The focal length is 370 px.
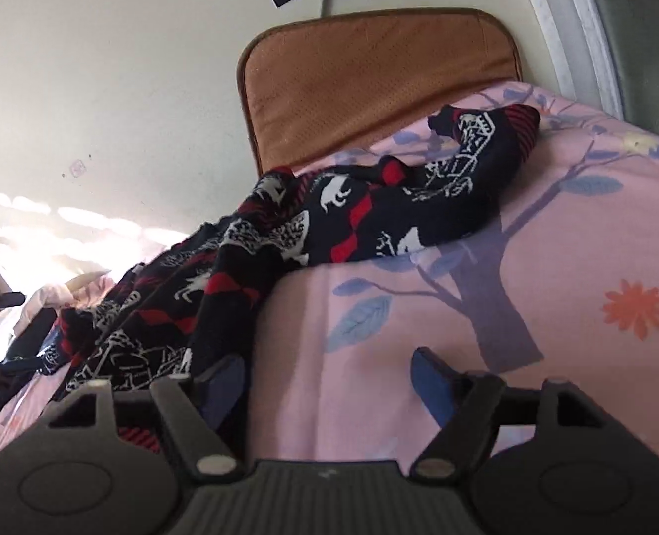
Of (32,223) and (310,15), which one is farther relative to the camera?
(32,223)

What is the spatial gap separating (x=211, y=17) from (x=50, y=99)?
0.301m

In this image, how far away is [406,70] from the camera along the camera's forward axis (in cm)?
41.2

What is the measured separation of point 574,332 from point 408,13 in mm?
437

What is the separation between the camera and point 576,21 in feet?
1.115

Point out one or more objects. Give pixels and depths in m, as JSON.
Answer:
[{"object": "brown cushion", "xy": [373, 83], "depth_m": 0.421}]

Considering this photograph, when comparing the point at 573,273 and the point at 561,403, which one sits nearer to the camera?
the point at 561,403

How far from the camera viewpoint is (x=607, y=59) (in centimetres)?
34.2

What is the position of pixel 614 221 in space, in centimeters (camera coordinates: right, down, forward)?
(15.2, -2.5, 15.5)

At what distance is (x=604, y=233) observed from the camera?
6.04 inches

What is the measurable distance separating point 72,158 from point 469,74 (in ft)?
1.966

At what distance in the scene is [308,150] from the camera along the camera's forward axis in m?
0.464

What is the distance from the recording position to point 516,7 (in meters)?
0.371

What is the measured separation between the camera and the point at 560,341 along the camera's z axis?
0.406 feet

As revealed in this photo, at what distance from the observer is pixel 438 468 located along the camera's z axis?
0.055 meters

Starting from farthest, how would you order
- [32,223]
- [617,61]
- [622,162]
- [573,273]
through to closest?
[32,223] > [617,61] > [622,162] > [573,273]

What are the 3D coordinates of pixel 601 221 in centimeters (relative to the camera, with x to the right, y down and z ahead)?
(14.7, -2.5, 16.1)

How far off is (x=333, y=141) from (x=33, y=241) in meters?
0.580
